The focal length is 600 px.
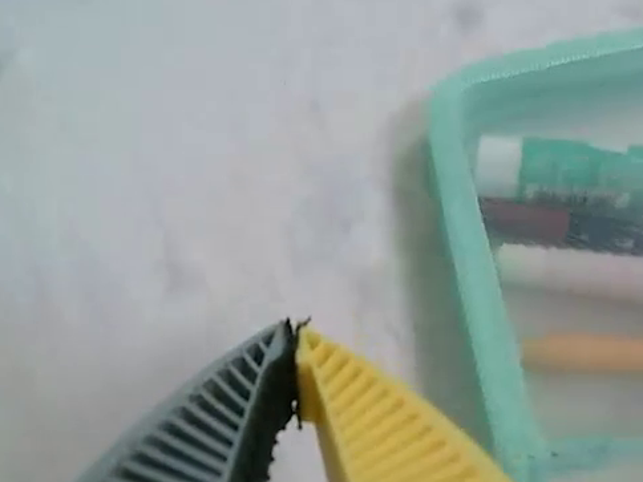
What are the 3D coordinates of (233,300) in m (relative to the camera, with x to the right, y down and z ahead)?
(-0.028, 0.019, 0.191)

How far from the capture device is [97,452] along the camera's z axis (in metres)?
0.178

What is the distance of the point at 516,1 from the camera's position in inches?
8.86

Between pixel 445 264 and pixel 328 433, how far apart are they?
9.2cm

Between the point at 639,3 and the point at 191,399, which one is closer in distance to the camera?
the point at 191,399

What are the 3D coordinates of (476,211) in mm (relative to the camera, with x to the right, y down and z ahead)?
(47, -9, 183)

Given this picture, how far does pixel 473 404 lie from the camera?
6.47 inches

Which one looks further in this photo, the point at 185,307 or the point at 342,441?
the point at 185,307

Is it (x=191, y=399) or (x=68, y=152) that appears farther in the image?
(x=68, y=152)

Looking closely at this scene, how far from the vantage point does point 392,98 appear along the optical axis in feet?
0.706

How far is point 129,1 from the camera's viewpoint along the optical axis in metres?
0.262

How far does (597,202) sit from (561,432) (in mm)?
70

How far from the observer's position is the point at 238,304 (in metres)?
0.190

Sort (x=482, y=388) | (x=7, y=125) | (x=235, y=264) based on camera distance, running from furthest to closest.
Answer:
(x=7, y=125) > (x=235, y=264) > (x=482, y=388)

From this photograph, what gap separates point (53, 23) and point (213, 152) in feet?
0.356

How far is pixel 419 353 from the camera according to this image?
0.173 metres

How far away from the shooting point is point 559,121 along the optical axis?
199 millimetres

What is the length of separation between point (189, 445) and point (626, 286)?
133mm

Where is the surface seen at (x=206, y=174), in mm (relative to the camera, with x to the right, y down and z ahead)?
(-41, -24, 215)

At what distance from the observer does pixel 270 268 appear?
0.194m

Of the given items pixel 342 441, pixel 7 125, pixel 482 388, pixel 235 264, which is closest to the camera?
pixel 342 441

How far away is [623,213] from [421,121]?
0.071m
